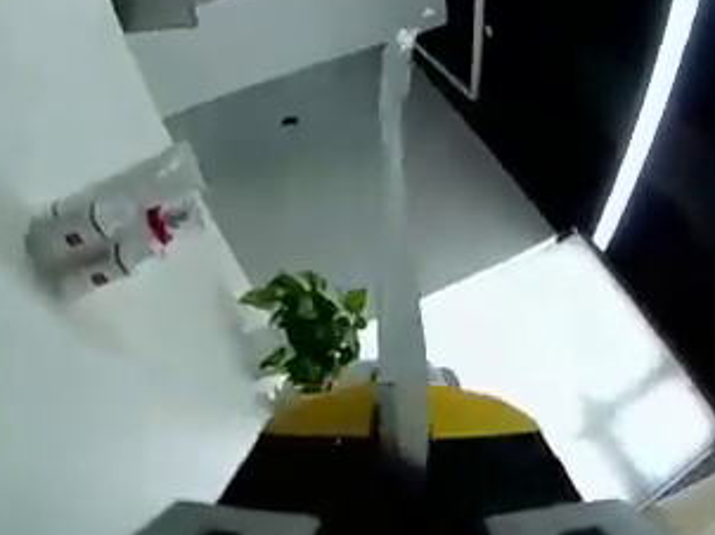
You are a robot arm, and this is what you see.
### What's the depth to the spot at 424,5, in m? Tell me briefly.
3.11 meters from the camera.

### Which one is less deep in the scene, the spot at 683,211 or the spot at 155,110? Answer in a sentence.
That would be the spot at 155,110.

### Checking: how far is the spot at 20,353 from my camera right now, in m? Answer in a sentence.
It's about 0.34 meters away.

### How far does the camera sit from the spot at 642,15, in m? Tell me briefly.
1.91 meters, roughly.

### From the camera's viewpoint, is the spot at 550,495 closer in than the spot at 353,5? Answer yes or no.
Yes.

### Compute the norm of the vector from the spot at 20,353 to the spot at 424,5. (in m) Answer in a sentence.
That's roughly 3.43 meters.

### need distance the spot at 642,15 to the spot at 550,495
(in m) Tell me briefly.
~2.60 meters

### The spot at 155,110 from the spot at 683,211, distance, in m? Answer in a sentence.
They're about 2.54 meters apart.

